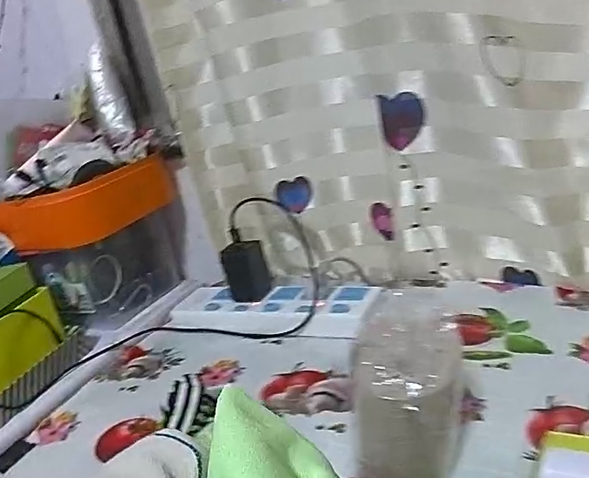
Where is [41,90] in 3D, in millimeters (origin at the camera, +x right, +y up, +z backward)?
(-430, 287, -853)

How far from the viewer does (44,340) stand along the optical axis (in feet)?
2.109

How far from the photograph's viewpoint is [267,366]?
53.5 cm

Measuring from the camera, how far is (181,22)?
651mm

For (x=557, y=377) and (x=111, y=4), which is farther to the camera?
(x=111, y=4)

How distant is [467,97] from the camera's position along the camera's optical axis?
0.519 meters

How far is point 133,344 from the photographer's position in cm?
64.8

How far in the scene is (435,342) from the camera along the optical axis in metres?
0.308

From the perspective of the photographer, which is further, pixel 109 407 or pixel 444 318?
pixel 109 407

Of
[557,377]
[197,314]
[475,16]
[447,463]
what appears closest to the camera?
[447,463]

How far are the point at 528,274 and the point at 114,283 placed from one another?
55.0cm

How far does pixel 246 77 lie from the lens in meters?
0.633

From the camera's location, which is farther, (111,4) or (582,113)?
(111,4)

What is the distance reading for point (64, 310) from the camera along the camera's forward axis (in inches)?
28.94

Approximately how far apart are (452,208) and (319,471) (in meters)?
0.490

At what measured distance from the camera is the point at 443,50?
0.506 m

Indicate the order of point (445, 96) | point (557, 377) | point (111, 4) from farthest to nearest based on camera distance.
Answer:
point (111, 4) > point (445, 96) > point (557, 377)

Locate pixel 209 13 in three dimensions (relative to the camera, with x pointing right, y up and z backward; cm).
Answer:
(-9.5, 28.2, -61.2)

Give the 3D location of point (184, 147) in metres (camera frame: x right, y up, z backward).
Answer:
(-0.146, 0.129, -0.720)

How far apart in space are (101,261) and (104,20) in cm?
37.8

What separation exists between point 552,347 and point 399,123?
0.278 meters

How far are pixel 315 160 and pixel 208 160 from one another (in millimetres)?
167

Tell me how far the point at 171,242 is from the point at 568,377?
60.6 centimetres
